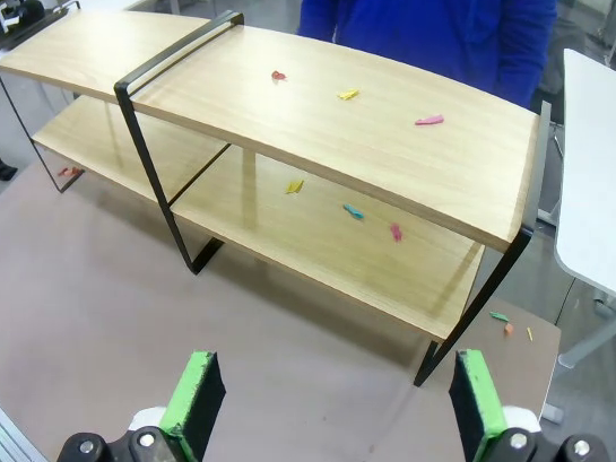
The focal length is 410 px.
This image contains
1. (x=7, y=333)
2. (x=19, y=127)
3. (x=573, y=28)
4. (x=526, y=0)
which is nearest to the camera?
(x=526, y=0)

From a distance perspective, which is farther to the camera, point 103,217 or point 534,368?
point 103,217

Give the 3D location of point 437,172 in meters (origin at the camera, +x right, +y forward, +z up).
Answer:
(0.105, 0.318, 0.048)

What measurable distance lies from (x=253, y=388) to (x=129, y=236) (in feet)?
1.22

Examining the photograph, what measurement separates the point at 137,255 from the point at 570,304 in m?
1.60

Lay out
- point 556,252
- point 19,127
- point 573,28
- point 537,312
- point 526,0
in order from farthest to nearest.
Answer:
point 19,127 > point 573,28 > point 537,312 > point 556,252 > point 526,0

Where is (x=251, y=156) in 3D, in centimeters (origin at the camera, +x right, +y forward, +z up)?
(-8.4, 59.7, 11.1)

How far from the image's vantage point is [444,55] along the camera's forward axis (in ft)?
2.09

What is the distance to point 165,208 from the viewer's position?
529 millimetres

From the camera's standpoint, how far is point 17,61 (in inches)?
19.98

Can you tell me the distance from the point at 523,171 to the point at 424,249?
7.32 inches

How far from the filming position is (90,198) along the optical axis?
30.38 inches

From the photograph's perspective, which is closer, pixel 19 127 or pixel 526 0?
pixel 526 0

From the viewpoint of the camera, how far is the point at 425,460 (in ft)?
1.54

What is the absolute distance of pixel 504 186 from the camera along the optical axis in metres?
0.31

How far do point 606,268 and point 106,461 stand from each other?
848mm

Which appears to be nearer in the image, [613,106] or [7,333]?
[7,333]

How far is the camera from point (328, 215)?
521 mm

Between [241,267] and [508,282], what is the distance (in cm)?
125.2

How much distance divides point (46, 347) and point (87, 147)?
0.35 meters

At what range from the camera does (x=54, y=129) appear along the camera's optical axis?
26.39 inches

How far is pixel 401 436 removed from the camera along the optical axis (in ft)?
1.62

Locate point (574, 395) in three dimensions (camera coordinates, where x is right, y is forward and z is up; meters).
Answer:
(1.004, 1.212, -0.609)
